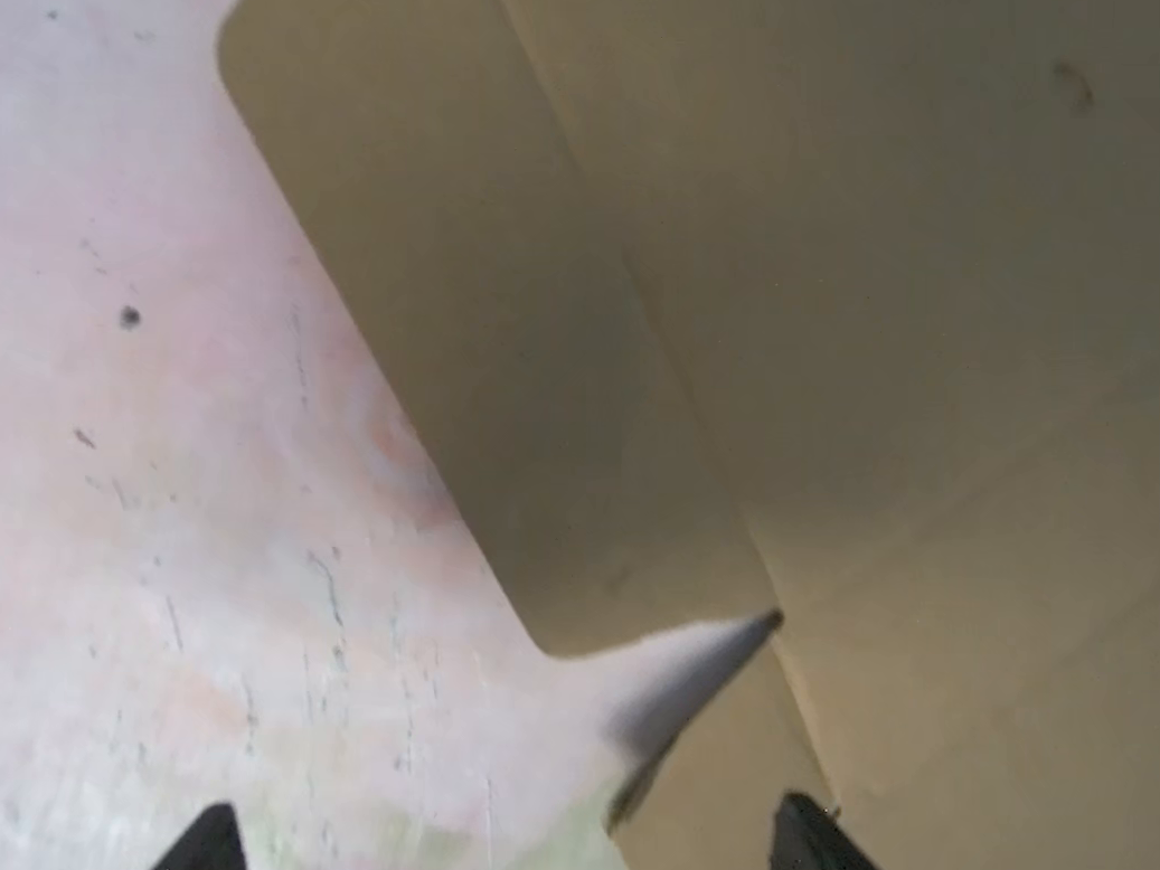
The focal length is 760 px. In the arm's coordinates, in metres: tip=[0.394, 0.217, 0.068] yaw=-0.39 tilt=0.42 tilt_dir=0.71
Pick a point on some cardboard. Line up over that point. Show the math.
Cardboard: pixel (899, 117)
Spot straight below the gripper: (434, 664)
Error right in the picture ≈ 0.094 m
Error up in the picture ≈ 0.098 m
Picture right, in the arm's axes = (cos(yaw), sin(yaw)) = (cos(-0.39), sin(-0.39)) = (0.925, -0.380)
Picture up, in the arm's axes = (-sin(yaw), cos(yaw)) = (0.380, 0.925)
Move = error right × picture right + error up × picture up = 0.094 × (0.925, -0.380) + 0.098 × (0.380, 0.925) = (0.124, 0.055) m
Goal = tip + move = (0.394, 0.217) + (0.124, 0.055) = (0.518, 0.272) m
Distance to move = √(0.124² + 0.055²) = 0.136 m
Lined up to begin with (within 0.02 m)? 0.136 ≥ 0.02, so no
